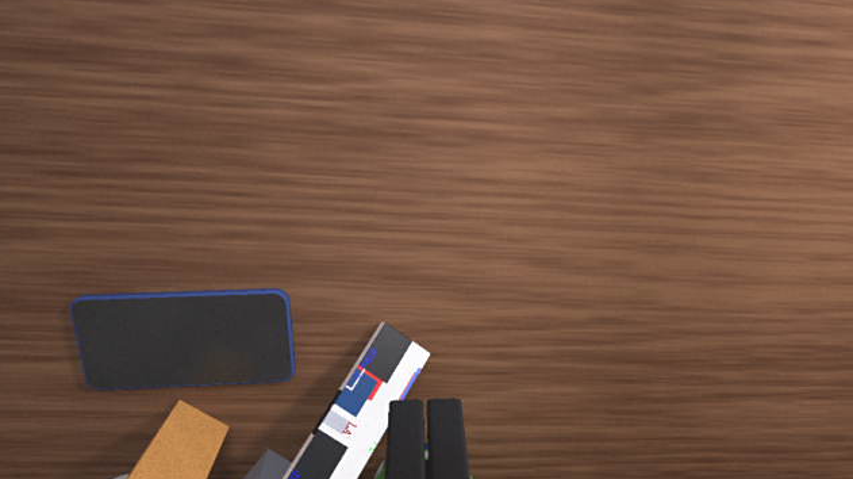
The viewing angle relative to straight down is 14°.
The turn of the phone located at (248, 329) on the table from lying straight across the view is 0°.
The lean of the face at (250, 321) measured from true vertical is 90°.
